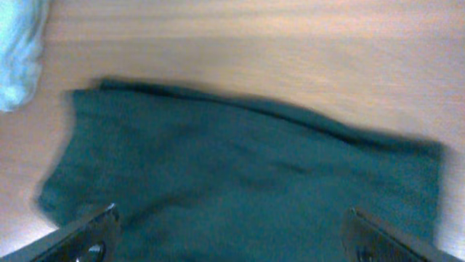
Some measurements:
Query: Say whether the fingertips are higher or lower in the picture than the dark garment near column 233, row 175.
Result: In the picture, the fingertips appear lower than the dark garment near column 233, row 175.
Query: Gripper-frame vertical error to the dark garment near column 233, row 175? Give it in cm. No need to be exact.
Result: Move the gripper 12 centimetres down.
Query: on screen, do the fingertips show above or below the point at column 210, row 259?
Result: In the picture, the fingertips are above the point at column 210, row 259.
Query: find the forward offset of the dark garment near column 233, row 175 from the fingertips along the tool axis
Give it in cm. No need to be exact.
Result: It's 20 centimetres.
